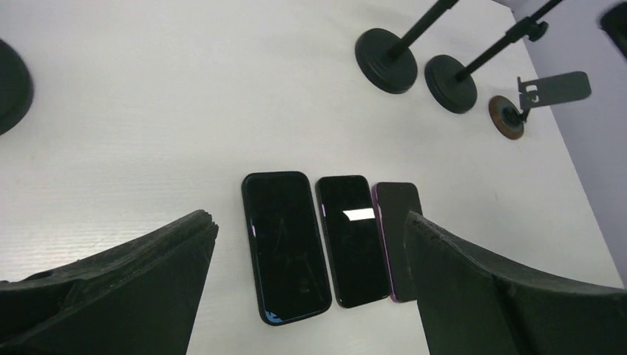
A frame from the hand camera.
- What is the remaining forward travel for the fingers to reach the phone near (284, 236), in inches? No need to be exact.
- 3 in
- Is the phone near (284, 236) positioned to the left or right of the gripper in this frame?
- Left
